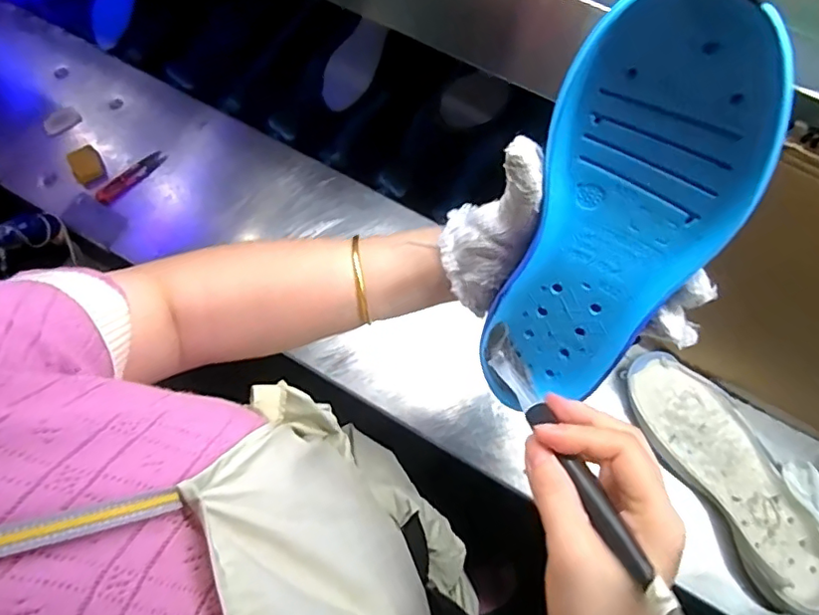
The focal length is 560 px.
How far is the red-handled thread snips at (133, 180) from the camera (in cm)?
74.8
